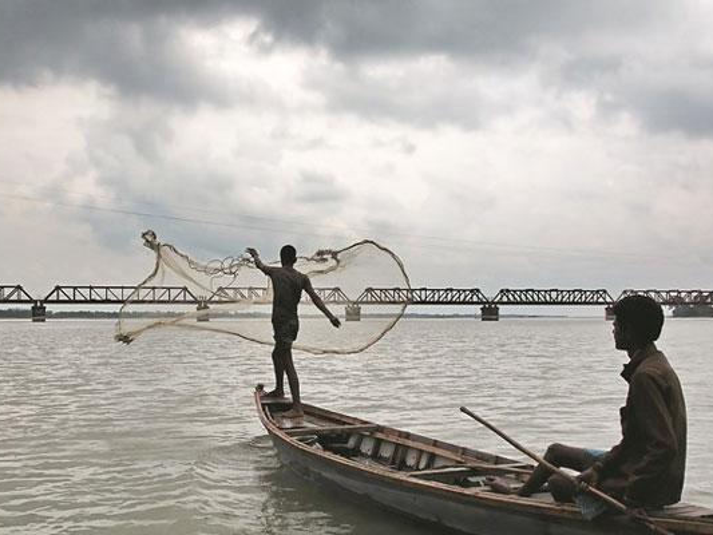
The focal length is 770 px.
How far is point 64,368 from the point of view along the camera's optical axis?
3086 cm

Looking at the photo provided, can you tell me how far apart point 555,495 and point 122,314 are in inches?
382

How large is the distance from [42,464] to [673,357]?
33.9 m

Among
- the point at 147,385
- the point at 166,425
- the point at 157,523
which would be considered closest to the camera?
the point at 157,523

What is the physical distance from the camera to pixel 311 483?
10069mm

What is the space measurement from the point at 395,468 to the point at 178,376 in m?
18.4

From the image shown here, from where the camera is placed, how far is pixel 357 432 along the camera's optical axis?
438 inches

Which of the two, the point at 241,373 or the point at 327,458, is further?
the point at 241,373

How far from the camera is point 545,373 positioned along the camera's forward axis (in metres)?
28.4

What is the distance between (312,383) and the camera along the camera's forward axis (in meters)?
24.6

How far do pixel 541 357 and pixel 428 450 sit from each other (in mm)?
30323

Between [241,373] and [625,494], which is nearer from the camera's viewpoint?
[625,494]

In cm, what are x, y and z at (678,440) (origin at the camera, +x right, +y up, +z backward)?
(238, -128, -580)

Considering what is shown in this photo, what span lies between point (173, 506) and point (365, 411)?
356 inches

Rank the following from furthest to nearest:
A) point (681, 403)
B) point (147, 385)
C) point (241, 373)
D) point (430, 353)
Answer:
point (430, 353) > point (241, 373) > point (147, 385) > point (681, 403)

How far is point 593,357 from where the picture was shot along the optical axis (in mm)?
38907

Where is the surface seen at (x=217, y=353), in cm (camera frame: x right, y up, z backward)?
(-772, -479, -4232)

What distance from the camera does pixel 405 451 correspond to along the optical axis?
10.0 m

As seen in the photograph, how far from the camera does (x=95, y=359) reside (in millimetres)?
37431

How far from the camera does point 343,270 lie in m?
13.5

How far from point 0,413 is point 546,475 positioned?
14.1 m

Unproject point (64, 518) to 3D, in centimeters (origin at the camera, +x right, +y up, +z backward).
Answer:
(-336, -290, -873)

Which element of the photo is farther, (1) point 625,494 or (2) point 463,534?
(2) point 463,534
